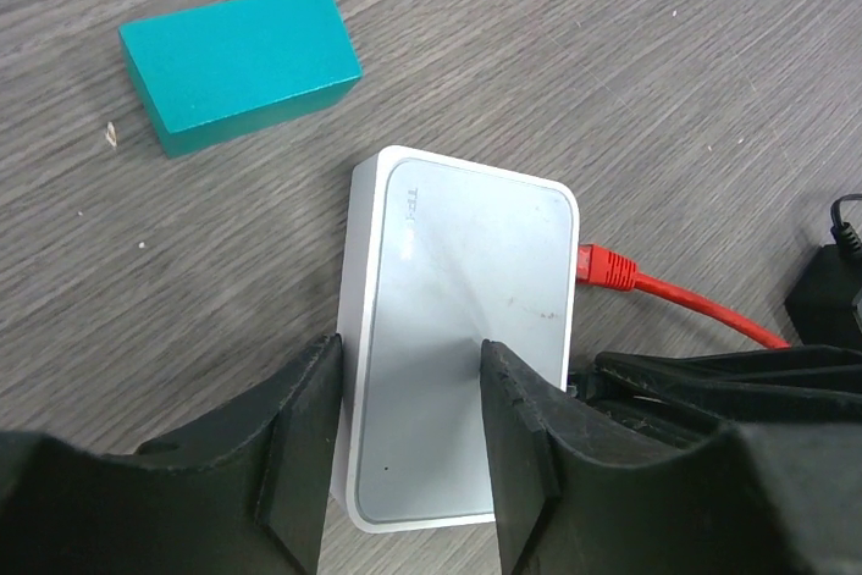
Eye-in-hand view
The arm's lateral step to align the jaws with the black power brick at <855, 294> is 0.192 m to the right.
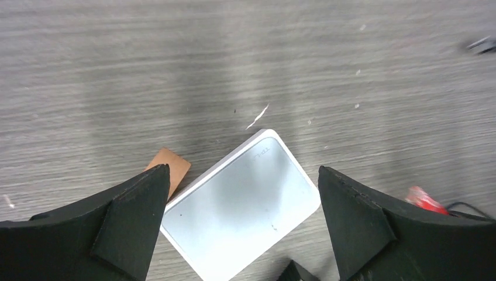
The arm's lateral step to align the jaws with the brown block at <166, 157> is 0.057 m to the left.
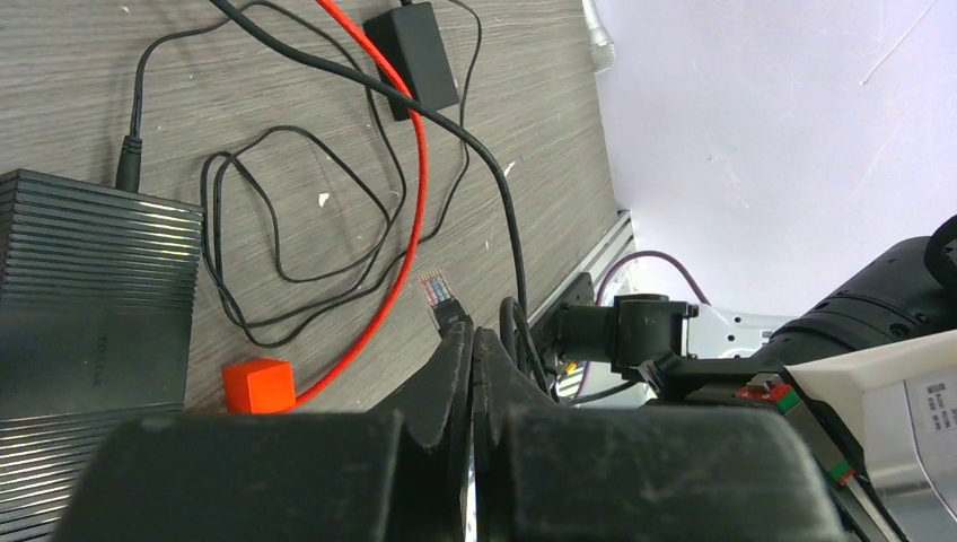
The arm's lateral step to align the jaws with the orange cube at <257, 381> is 0.108 m to the left.
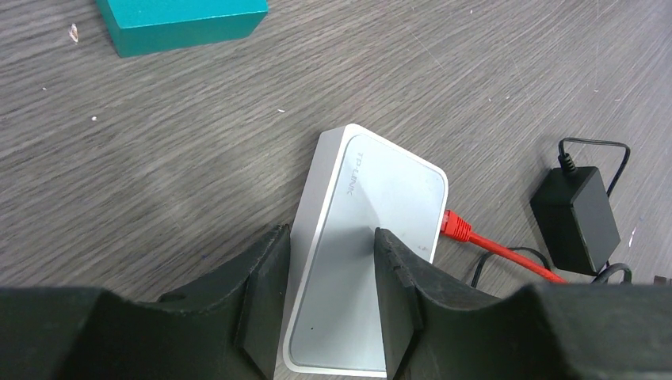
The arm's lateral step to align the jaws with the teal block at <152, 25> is 0.054 m to the left.
